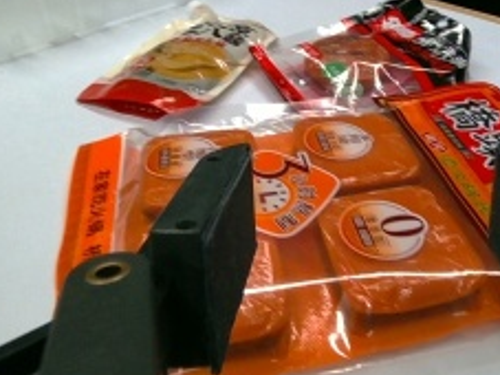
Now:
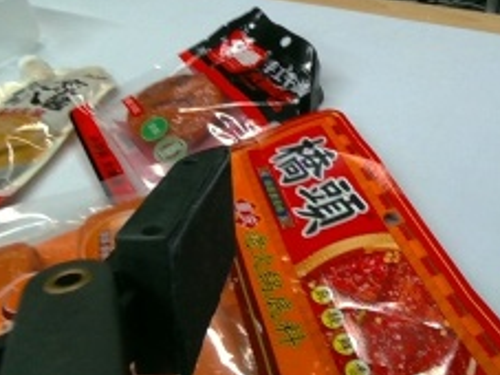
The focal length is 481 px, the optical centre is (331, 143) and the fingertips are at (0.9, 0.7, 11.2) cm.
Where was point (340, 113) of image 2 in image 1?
[495, 86]
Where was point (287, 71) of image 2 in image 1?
[444, 47]
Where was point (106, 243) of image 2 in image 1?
[324, 140]
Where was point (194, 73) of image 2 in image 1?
[359, 36]
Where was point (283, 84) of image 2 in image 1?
[441, 57]
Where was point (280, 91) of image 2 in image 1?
[441, 61]
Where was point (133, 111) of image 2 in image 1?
[312, 54]
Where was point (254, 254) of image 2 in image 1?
[451, 170]
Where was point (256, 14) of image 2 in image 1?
out of view
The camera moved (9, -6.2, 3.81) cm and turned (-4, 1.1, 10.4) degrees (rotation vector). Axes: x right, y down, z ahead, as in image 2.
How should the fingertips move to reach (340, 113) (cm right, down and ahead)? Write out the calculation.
Same point in image 1: (495, 86)
Lens distortion: small
With the camera's turn undone = (495, 86) rotated by (4, -1.1, -10.4) degrees = (471, 24)
Shift in x = 471 - 340 = 131 px
Pixels from centre = 471 - 331 = 140 px
Depth = (focal length · move right - pixels from centre · move ahead) / shift = (481 · 9 - 140 · 3.81) / 131 = (4329 - 533.4) / 131 = 3795.6 / 131 = 29.0 cm
Right of the camera = (x - centre x) · depth / focal length = (340 - 331) · 29.0 / 481 = 0.5 cm
Down from the camera = (y - centre y) · depth / focal length = (113 - 143) · 29.0 / 481 = -1.8 cm
Offset = (right, down, depth) - fingertips = (0.5, -1.8, 29.0) - (0.9, 0.7, 11.2) = (-0.4, -2.5, 17.8) cm
Between the fingers? no
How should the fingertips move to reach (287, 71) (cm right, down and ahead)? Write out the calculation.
Same point in image 1: (444, 47)
Lens distortion: small
With the camera's turn undone = (444, 47) rotated by (4, -1.1, -10.4) degrees = (414, -6)
Shift in x = 414 - 287 = 127 px
Pixels from centre = 414 - 331 = 83 px
Depth = (focal length · move right - pixels from centre · move ahead) / shift = (481 · 9 - 83 · 3.81) / 127 = (4329 - 316.23) / 127 = 4012.77 / 127 = 31.6 cm
Right of the camera = (x - centre x) · depth / focal length = (287 - 331) · 31.6 / 481 = -2.9 cm
Down from the camera = (y - centre y) · depth / focal length = (71 - 143) · 31.6 / 481 = -4.7 cm
Offset = (right, down, depth) - fingertips = (-2.9, -4.7, 31.6) - (0.9, 0.7, 11.2) = (-3.8, -5.4, 20.4) cm
Between the fingers? no
